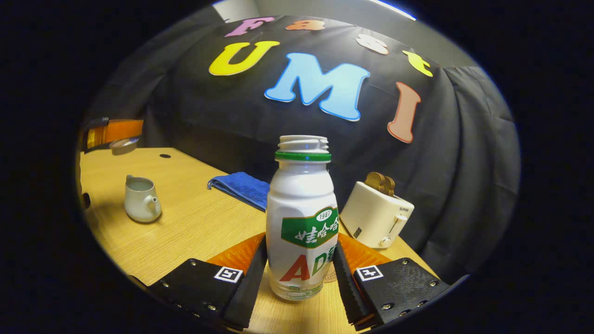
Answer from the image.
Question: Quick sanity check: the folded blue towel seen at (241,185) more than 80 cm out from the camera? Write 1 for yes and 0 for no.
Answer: 0

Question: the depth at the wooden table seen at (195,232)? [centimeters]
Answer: 20.4 cm

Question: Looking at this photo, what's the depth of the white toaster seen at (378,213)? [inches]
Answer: 11.6 in

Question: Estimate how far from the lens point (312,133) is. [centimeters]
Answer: 48.2 cm

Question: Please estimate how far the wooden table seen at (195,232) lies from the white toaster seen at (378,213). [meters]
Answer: 0.390 m

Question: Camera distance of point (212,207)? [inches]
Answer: 12.3 in

